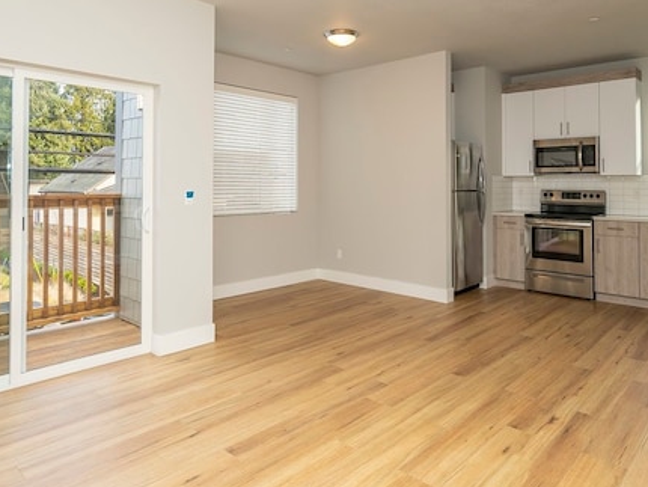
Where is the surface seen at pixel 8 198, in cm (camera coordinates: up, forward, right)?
(30, 295, -206)

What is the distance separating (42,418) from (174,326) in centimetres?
122

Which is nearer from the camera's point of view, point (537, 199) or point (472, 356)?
point (472, 356)

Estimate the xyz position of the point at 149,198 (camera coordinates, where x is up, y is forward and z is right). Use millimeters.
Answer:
(361, 3652, -1379)

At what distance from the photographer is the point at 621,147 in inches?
224

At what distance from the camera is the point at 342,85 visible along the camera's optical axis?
636 centimetres

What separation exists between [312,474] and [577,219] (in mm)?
4834

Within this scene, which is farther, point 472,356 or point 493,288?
point 493,288

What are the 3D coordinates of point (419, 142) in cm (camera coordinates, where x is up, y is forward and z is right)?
(120, 564, 111)

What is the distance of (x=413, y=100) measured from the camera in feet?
18.6

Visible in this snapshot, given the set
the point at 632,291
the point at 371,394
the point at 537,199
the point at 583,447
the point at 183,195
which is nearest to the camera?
the point at 583,447

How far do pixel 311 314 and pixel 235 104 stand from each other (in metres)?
2.65

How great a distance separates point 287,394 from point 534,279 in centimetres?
420

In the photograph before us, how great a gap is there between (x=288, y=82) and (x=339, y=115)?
83 centimetres

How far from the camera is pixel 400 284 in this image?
19.7 feet

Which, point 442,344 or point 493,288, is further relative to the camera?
point 493,288

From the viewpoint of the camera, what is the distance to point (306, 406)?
2954 mm

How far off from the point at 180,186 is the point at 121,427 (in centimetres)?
183

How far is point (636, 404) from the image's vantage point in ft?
10.2

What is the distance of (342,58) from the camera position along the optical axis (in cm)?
559

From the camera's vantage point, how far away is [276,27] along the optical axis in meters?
4.44

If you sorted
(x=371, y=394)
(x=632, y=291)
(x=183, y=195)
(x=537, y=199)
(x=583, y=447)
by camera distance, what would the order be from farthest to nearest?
(x=537, y=199)
(x=632, y=291)
(x=183, y=195)
(x=371, y=394)
(x=583, y=447)

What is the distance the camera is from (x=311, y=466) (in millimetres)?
2344
